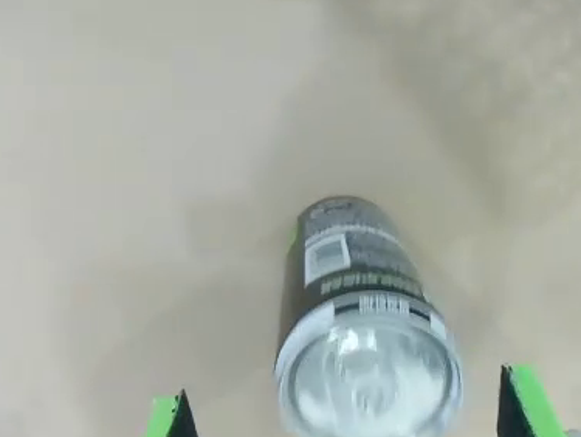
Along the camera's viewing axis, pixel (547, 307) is 11.4 inches out.
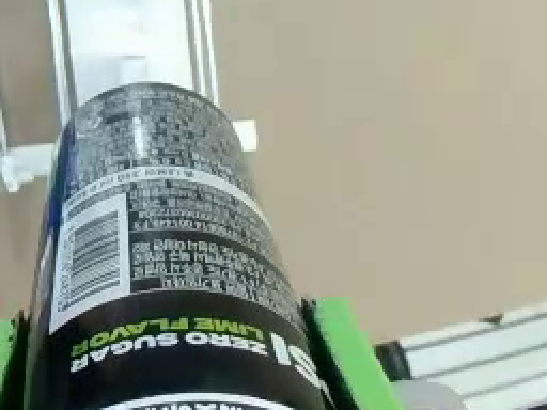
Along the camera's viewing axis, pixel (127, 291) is 4.8 inches out.
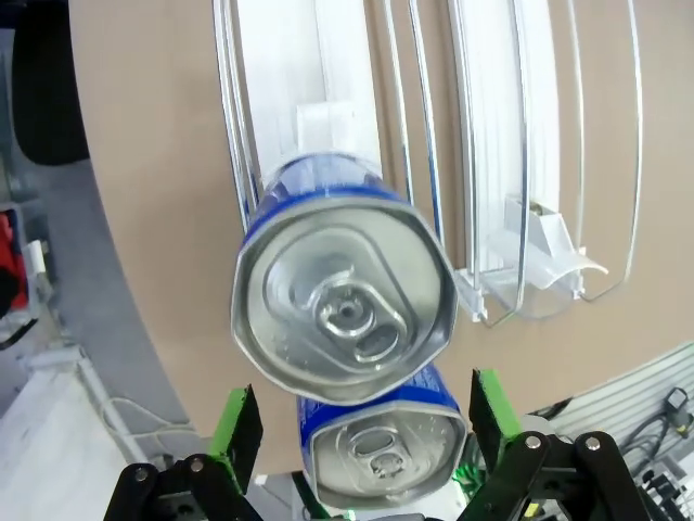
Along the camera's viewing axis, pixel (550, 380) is 11.9 inches out.
